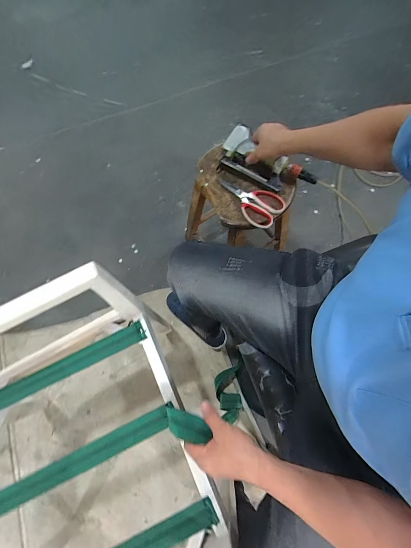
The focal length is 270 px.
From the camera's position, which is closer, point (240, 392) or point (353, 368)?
point (353, 368)

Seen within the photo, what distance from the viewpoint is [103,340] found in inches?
24.03

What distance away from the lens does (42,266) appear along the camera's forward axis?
121.6 cm

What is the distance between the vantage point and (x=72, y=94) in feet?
4.517

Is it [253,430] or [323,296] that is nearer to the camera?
[323,296]

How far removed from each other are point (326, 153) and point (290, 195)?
15.4cm

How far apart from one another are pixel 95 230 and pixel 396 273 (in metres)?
1.213

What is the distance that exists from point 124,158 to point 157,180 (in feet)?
1.305

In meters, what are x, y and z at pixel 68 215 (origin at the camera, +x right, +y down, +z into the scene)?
(-0.621, -0.263, 1.223)

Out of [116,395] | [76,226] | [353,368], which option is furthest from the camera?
[76,226]

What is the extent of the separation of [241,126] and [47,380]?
757 millimetres

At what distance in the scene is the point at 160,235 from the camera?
3.844 feet

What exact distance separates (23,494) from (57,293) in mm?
402

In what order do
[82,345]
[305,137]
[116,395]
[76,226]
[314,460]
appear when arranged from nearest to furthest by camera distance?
[314,460], [305,137], [82,345], [116,395], [76,226]

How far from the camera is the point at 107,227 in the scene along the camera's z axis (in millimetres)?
1247

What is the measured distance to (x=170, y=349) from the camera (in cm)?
101.5

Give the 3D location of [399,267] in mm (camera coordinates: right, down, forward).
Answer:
(199, -7, 276)

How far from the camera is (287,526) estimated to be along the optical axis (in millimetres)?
426

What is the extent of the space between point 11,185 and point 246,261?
1.214m

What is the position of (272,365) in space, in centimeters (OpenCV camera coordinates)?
(14.2, 19.4, 57.1)

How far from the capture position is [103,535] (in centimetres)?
85.5

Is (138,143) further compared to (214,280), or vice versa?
(138,143)

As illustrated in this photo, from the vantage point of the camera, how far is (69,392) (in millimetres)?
967
